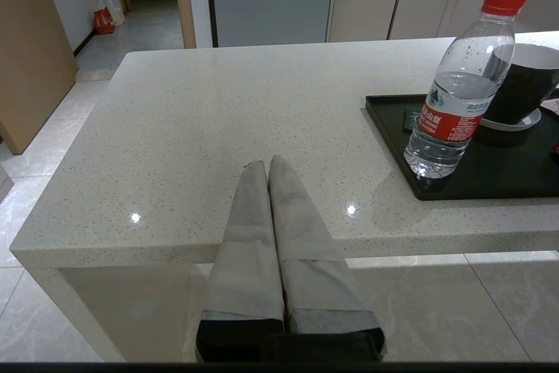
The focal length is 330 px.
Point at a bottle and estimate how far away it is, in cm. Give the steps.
Position in the image: (456, 98)
Edge pixels: (436, 71), (491, 100)
Apparent size = √((491 - 436)² + (100 - 71)²) = 62 px
Real size ≈ 6.5 cm
Depth = focal length × real size / apparent size = 330 × 6.5 / 62 = 34.6 cm
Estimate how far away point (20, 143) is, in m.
1.991
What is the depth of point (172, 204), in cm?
42.1
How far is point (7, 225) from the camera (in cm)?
158.5
